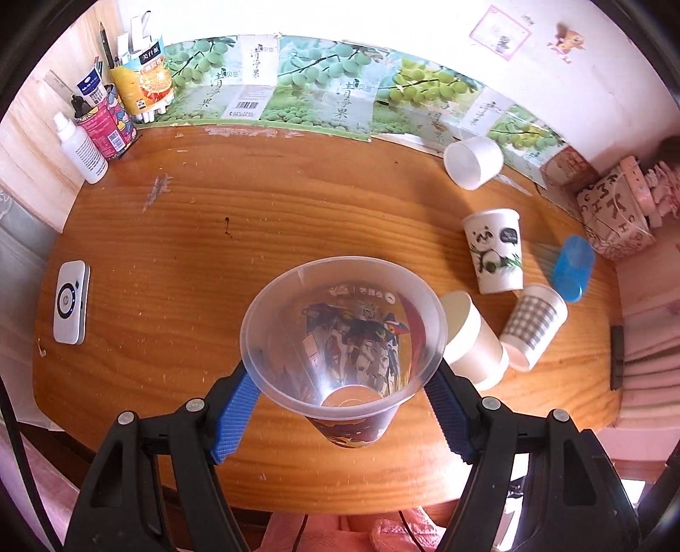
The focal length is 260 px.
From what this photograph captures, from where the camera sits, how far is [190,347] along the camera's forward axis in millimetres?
210

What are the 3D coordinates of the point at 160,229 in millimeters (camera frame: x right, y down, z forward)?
(-198, -59, 233)

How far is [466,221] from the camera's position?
0.27 meters

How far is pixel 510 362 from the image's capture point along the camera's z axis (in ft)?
0.82

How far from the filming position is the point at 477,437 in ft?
0.20

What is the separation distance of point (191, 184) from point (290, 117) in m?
0.16

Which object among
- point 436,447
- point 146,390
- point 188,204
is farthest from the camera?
point 188,204

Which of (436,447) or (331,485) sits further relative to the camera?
(436,447)

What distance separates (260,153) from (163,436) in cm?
30.5

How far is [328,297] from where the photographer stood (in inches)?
4.98

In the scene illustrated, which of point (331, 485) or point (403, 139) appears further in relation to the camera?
point (403, 139)

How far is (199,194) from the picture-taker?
0.25m

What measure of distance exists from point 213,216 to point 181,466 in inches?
9.92

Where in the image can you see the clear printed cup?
[344,340]

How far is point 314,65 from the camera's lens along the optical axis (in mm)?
282

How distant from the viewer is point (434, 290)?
0.884ft

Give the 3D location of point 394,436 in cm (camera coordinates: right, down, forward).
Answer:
(5.2, 15.0, 22.1)

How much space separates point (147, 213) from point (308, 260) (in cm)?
20.2
